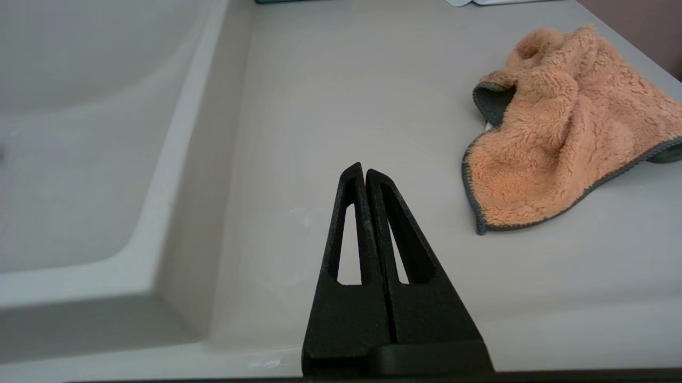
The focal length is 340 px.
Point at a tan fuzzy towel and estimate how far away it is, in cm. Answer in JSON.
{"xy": [560, 138], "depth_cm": 22.1}
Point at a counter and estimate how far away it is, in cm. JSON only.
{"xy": [347, 95], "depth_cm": 29.2}
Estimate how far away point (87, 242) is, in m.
0.26
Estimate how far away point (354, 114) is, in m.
0.28
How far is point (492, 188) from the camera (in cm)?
22.4
